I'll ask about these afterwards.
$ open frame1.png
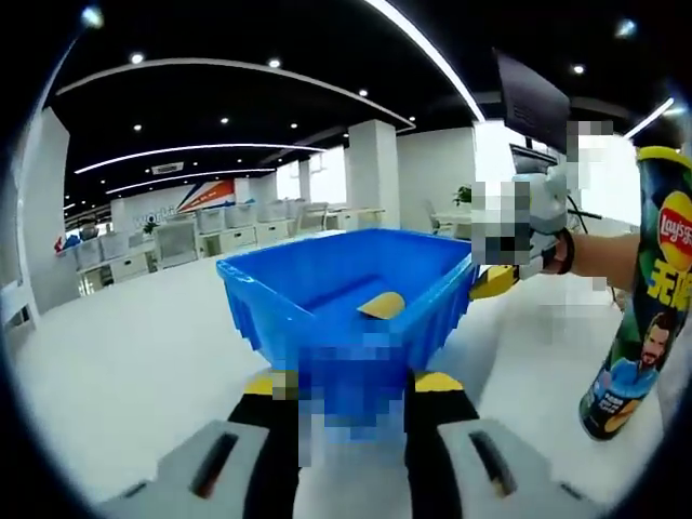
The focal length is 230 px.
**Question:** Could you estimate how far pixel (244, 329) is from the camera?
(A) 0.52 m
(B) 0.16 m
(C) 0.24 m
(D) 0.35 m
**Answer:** (B) 0.16 m

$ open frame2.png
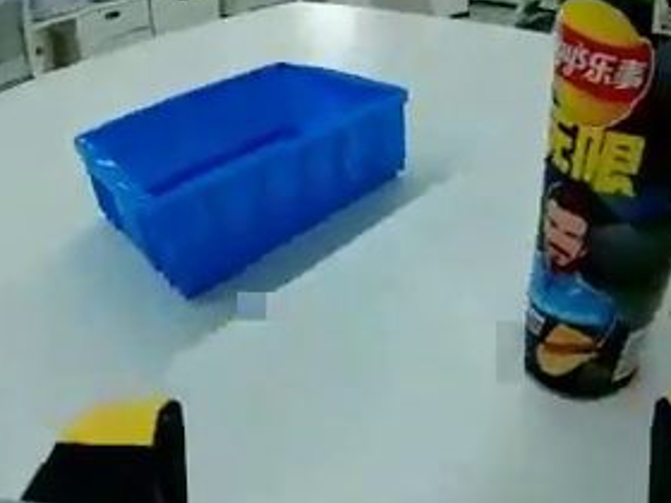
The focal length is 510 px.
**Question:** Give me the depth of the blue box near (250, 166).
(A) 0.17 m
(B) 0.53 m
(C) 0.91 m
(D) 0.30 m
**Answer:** (D) 0.30 m

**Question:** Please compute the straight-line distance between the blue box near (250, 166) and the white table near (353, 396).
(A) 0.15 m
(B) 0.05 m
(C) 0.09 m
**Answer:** (A) 0.15 m

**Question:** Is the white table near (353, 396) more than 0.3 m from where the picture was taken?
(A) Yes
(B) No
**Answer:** (B) No

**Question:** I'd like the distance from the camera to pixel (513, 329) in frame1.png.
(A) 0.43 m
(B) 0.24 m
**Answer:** (B) 0.24 m

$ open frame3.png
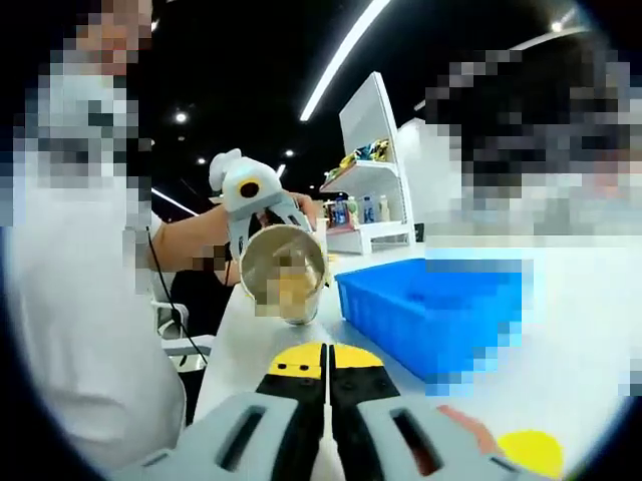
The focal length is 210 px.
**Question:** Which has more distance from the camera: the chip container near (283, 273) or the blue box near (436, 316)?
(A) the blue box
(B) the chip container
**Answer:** (B) the chip container

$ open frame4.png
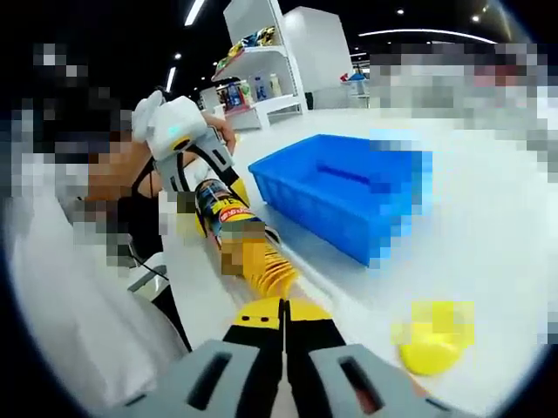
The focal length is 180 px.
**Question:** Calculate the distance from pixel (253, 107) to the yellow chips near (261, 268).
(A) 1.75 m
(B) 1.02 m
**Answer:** (B) 1.02 m

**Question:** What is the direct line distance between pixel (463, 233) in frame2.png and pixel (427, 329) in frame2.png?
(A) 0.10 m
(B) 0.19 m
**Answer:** (A) 0.10 m

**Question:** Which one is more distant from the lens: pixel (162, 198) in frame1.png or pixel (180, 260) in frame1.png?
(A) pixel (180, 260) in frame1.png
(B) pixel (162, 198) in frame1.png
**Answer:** (B) pixel (162, 198) in frame1.png

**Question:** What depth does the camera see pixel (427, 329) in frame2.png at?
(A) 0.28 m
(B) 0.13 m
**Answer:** (A) 0.28 m

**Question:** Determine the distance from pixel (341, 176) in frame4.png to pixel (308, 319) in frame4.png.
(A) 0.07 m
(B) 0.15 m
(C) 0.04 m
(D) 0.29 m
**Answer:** (D) 0.29 m

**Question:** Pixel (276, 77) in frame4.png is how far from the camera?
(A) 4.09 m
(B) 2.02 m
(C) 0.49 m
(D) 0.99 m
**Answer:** (D) 0.99 m

